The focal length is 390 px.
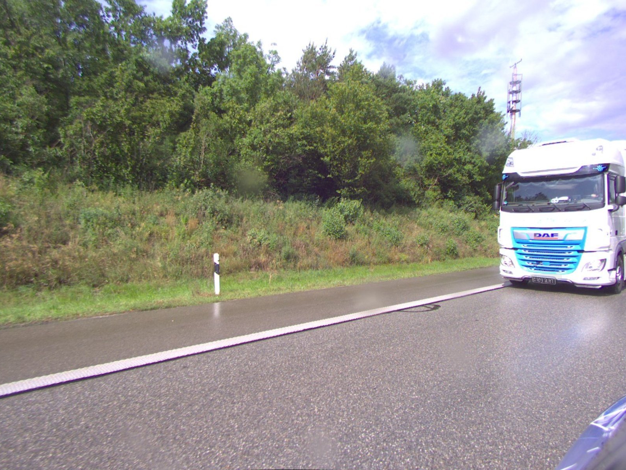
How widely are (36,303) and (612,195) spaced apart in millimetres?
13285

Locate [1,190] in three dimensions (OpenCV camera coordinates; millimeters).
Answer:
(-9383, -1294, 11177)

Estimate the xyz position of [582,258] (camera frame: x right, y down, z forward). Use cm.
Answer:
(653, 54, 982)

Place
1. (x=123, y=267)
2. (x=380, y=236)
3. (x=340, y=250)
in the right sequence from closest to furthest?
(x=123, y=267), (x=340, y=250), (x=380, y=236)

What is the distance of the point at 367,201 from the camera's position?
2472cm

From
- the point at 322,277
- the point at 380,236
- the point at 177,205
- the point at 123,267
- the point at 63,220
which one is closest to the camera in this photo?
the point at 123,267

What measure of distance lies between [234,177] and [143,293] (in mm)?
9963

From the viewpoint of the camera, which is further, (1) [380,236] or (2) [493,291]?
(1) [380,236]

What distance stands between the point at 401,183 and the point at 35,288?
20.9 metres

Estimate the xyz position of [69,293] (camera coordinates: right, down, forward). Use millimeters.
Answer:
(-5711, 1310, 8811)

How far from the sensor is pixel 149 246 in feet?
37.3

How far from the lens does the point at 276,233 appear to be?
14.8 m

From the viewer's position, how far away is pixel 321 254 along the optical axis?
15668mm

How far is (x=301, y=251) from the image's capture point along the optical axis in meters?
15.0

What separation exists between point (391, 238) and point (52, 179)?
14797 mm

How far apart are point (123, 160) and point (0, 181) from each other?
4132mm

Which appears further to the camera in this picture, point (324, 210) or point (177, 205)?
point (324, 210)

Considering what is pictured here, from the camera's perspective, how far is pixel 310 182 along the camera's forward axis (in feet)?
71.0

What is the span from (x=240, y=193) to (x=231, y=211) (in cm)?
359

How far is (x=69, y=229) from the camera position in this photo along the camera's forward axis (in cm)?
1068

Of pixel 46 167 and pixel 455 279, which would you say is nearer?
pixel 455 279

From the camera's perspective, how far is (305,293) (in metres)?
9.23

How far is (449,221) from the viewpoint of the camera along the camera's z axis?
2463cm
